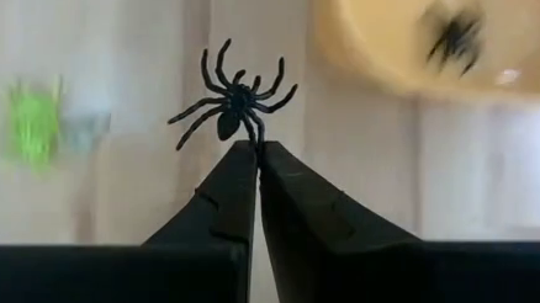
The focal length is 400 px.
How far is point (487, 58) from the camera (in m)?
0.180
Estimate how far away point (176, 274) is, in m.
0.034
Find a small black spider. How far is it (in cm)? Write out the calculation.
Location: (459, 28)
Opposite edges: (437, 37), (480, 45)
Apparent size = sqrt((480 - 437)**2 + (45 - 37)**2) = 44 px
Real size ~ 2.0 cm
Distance = focal length * real size / apparent size = 400 * 2.0 / 44 = 18.2 cm
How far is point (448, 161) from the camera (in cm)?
18.3
